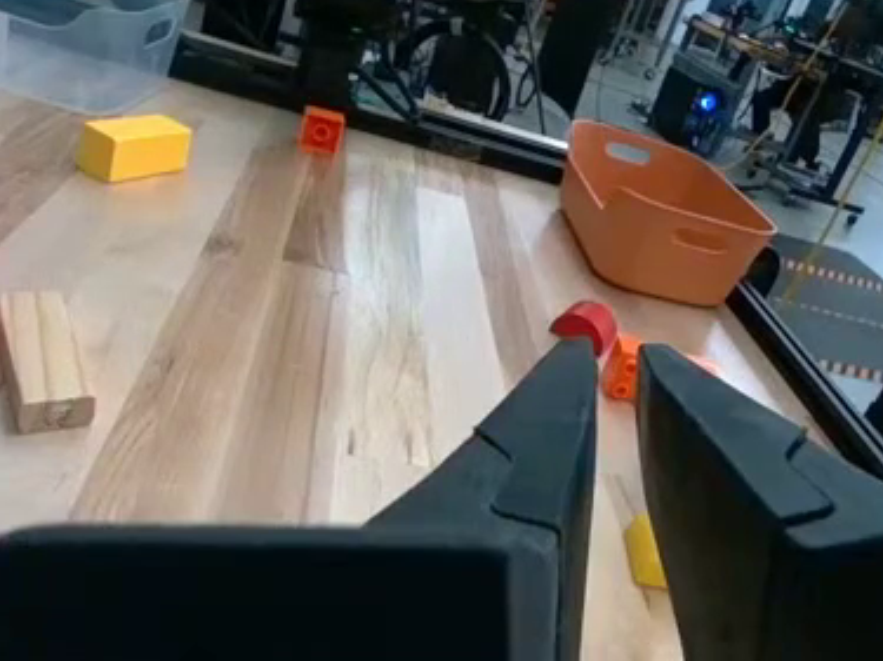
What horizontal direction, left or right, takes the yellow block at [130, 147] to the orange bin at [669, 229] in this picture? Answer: right
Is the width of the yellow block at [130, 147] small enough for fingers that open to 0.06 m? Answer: yes
